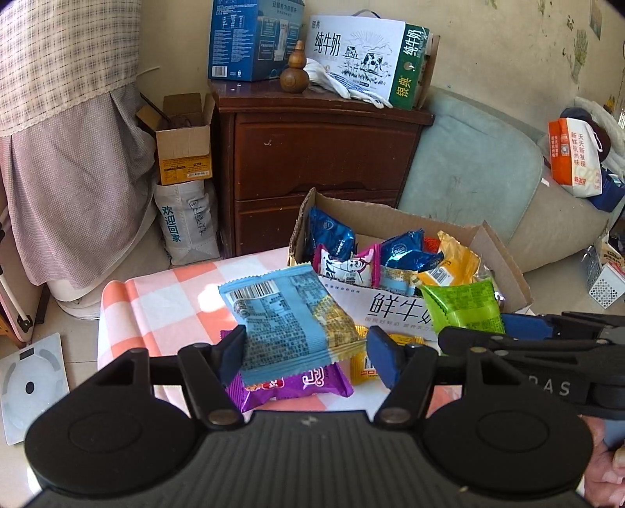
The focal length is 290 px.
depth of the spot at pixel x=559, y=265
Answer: 109.8 centimetres
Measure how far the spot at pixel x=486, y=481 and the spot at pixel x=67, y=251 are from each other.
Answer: 65.7 centimetres
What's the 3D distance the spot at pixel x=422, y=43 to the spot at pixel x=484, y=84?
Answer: 88.7 centimetres
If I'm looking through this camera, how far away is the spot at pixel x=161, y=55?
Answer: 59.1 centimetres
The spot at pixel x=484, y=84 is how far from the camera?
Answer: 96.1 centimetres
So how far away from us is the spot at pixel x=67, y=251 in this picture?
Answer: 43.6 centimetres
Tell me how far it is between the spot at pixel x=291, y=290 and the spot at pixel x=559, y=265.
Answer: 161.0 centimetres
